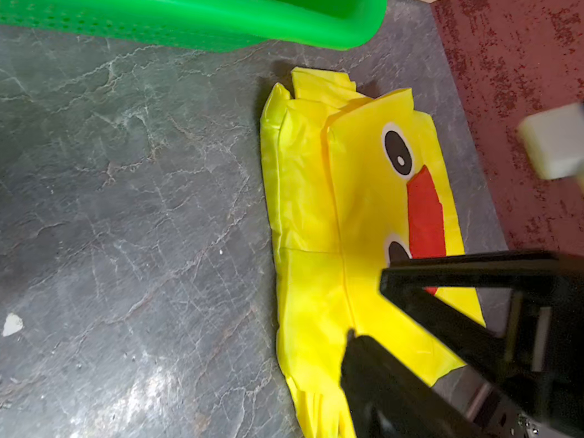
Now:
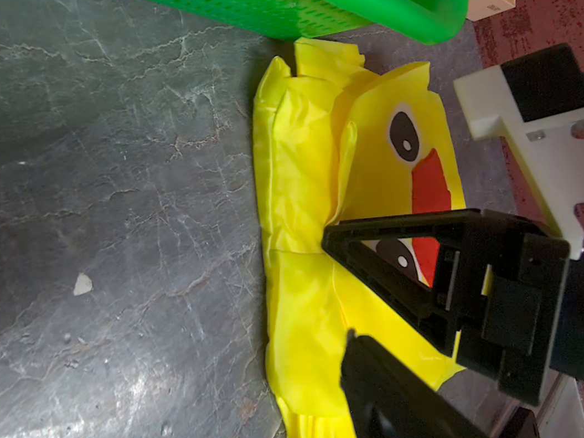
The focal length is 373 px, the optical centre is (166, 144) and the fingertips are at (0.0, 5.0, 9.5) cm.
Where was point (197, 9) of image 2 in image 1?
[123, 36]
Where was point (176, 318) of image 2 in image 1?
[117, 344]
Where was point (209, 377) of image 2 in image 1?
[155, 397]
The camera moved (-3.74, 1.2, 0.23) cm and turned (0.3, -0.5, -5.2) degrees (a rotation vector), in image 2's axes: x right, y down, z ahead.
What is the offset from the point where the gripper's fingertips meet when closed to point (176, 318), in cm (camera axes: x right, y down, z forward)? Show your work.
Match in image 1: (117, 344)
Lens distortion: small
Corrected for the turn = (117, 344) rotated by (-0.3, 0.5, 5.2) degrees = (102, 341)
Disparity in x = 102 - 176 = -74 px
Pixels from centre = 102 - 166 = -64 px
Depth = (focal length · move right - pixels from centre · move ahead) / disparity = (373 · (-3.74) - (-64) · 0.23) / (-74) = (-1395.02 - (-14.72)) / (-74) = -1380.3 / (-74) = 18.7 cm
Right of the camera ≈ 0.5 cm
Down from the camera ≈ 8.2 cm
Offset = (right, down, depth) - fingertips = (0.5, 8.2, 18.7) - (0.0, 5.0, 9.5) = (0.5, 3.2, 9.2) cm
Between the fingers? no
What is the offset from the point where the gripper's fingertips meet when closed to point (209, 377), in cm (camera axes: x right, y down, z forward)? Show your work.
Match in image 1: (155, 397)
Lens distortion: small
Corrected for the turn = (155, 397) rotated by (-0.3, 0.5, 5.2) degrees = (135, 398)
Disparity in x = 135 - 209 = -74 px
Pixels from centre = 135 - 166 = -31 px
Depth = (focal length · move right - pixels from centre · move ahead) / disparity = (373 · (-3.74) - (-31) · 0.23) / (-74) = (-1395.02 - (-7.13)) / (-74) = -1387.89 / (-74) = 18.8 cm
Right of the camera ≈ 2.2 cm
Down from the camera ≈ 11.0 cm
Offset = (right, down, depth) - fingertips = (2.2, 11.0, 18.8) - (0.0, 5.0, 9.5) = (2.2, 6.0, 9.3) cm
Between the fingers? no
